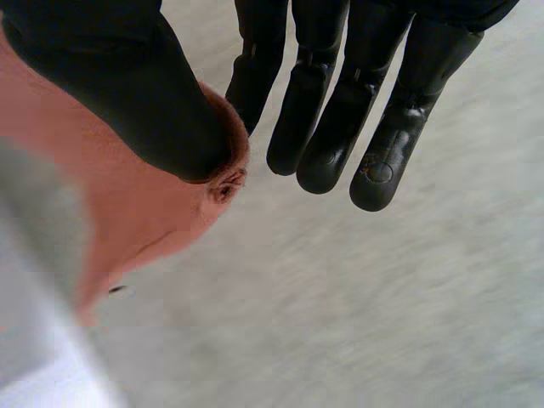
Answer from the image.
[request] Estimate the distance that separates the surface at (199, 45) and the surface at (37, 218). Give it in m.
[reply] Roughly 0.38 m
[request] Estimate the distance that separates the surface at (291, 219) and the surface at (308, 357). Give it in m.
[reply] Roughly 0.22 m
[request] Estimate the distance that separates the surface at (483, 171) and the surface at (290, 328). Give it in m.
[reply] Roughly 0.41 m
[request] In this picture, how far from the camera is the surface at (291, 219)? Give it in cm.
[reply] Roughly 54 cm
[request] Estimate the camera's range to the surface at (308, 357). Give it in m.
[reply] Roughly 0.52 m
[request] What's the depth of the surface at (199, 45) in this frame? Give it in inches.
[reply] Roughly 22 in
